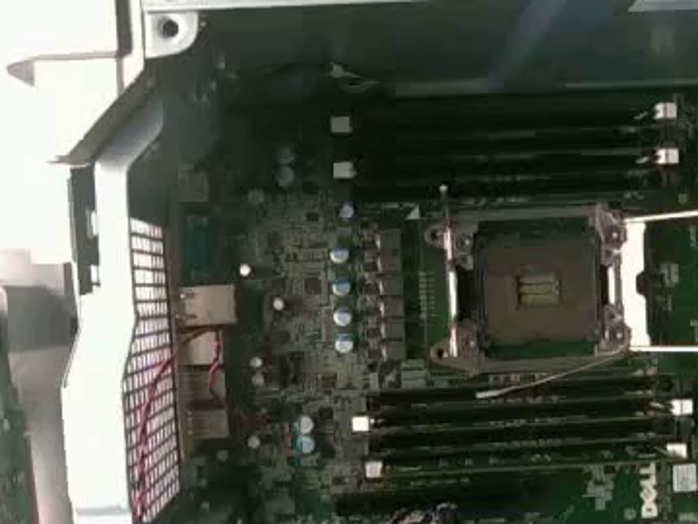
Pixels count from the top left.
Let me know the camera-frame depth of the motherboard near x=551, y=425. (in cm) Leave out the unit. 35.0
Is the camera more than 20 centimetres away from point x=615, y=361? yep
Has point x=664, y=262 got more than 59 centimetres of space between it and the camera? nope
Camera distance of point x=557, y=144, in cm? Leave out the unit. 35.7
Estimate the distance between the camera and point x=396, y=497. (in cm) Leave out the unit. 35.2
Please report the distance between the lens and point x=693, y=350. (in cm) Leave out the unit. 34.1
